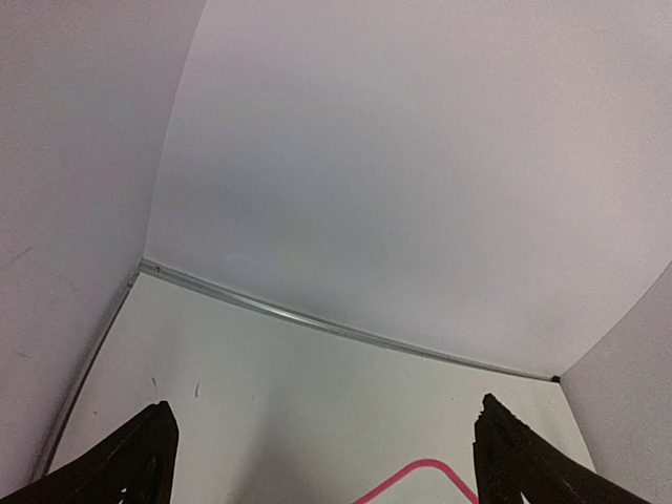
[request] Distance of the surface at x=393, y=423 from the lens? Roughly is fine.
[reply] 55 centimetres.
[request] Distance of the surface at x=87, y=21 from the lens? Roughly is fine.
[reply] 19 centimetres.
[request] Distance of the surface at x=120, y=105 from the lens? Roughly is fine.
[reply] 31 centimetres.
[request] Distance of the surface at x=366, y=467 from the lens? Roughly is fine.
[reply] 46 centimetres.
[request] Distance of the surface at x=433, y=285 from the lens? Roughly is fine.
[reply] 66 centimetres.
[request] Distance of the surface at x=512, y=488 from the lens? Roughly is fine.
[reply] 7 centimetres.
